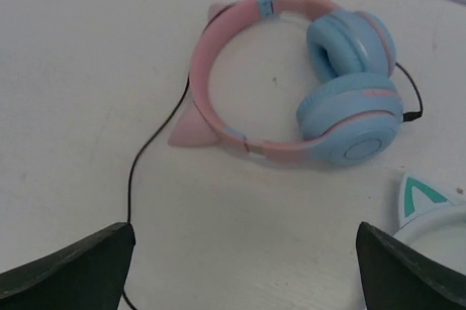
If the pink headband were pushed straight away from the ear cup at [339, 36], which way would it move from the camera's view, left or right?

left

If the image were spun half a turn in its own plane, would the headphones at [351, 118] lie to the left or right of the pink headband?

left

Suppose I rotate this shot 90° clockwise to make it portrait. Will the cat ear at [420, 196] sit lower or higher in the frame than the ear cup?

lower

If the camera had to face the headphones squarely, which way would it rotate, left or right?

right

